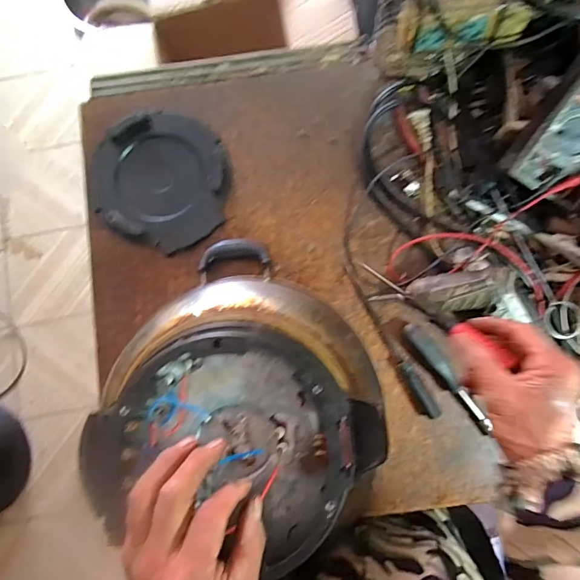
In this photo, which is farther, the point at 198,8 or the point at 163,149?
the point at 198,8

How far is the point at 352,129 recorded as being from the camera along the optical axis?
1.863 feet

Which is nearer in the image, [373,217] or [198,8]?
[373,217]

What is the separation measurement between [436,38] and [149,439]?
516mm

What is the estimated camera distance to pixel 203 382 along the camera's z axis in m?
0.388

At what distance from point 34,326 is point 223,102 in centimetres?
106.2

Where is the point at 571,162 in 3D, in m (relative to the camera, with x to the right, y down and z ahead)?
(0.336, -0.152, 0.506)

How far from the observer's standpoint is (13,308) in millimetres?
1279

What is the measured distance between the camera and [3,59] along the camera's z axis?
1480 mm

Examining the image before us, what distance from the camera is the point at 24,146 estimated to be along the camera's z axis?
130.8cm

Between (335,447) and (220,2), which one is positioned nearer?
(335,447)

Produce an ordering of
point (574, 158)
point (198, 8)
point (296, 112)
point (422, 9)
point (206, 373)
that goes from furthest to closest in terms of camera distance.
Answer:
1. point (198, 8)
2. point (296, 112)
3. point (574, 158)
4. point (422, 9)
5. point (206, 373)

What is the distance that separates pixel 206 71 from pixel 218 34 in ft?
2.371

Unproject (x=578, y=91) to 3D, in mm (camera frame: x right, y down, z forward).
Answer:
(319, -220, 469)

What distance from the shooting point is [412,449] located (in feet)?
1.736

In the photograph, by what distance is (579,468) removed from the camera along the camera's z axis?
299 mm

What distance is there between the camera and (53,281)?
4.401 feet

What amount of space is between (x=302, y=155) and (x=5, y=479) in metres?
1.298

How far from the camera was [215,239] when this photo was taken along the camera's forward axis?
0.567 meters

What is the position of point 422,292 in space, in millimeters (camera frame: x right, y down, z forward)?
(160, 3, 511)

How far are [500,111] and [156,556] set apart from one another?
62.6 cm

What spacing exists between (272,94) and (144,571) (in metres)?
0.563

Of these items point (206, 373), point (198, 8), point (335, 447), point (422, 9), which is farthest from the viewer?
point (198, 8)
